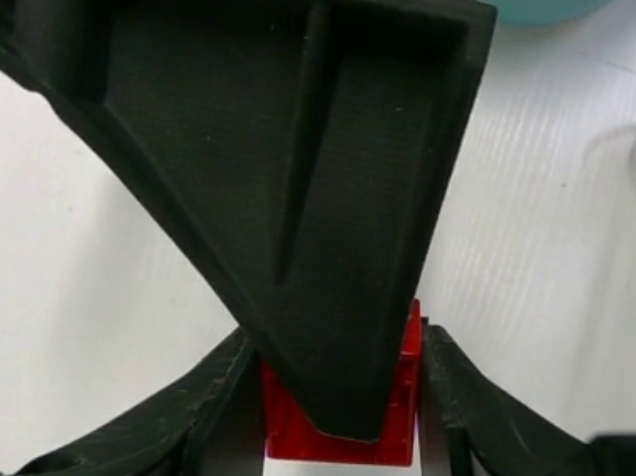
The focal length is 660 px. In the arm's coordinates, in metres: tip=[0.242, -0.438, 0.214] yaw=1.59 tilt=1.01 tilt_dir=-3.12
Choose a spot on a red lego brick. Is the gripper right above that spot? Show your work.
Red lego brick: pixel (292, 436)
Spot straight below the gripper: (342, 337)
Error right in the image ≈ -0.010 m
Error up in the image ≈ -0.021 m
Image right, in the arm's axes = (cos(yaw), sin(yaw)) = (cos(1.59), sin(1.59)) = (-0.019, 1.000)
Image up, in the arm's axes = (-sin(yaw), cos(yaw)) = (-1.000, -0.019)
Move = error right × image right + error up × image up = -0.010 × (-0.019, 1.000) + (-0.021) × (-1.000, -0.019) = (0.021, -0.010) m
New position = tip + move = (0.242, -0.438) + (0.021, -0.010) = (0.263, -0.448) m
Length of the move = √(0.021² + (-0.010)²) = 0.023 m
Lined up (within 0.02 m)? 0.023 ≥ 0.02, so no
